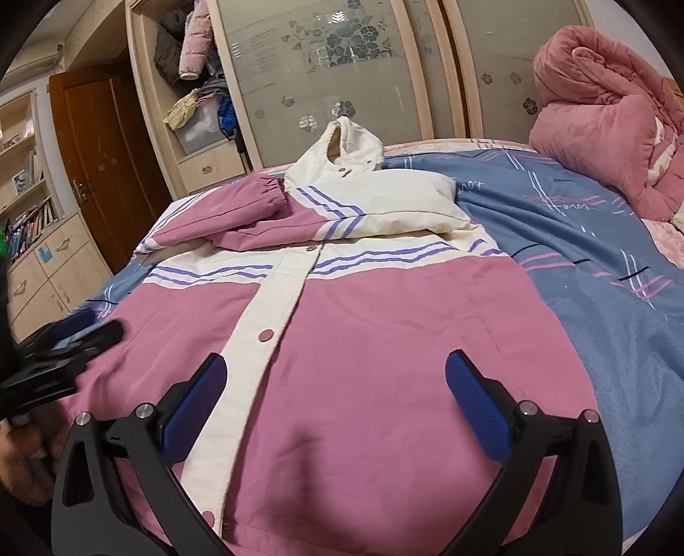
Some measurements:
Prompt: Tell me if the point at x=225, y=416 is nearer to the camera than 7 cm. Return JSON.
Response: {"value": false}

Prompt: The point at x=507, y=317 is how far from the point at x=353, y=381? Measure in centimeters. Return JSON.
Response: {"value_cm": 12.6}

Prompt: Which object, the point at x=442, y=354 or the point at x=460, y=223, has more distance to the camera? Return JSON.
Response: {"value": "point at x=460, y=223"}

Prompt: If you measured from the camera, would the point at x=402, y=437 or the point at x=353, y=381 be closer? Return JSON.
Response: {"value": "point at x=402, y=437"}

